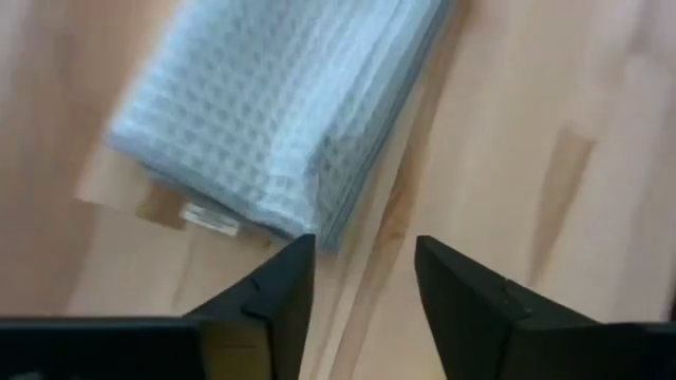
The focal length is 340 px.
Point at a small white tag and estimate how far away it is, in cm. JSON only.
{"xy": [195, 214], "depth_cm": 15.2}
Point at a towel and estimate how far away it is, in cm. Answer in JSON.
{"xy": [255, 119], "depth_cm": 14.9}
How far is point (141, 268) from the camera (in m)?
0.146
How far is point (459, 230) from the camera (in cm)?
19.1
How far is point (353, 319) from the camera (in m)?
0.174
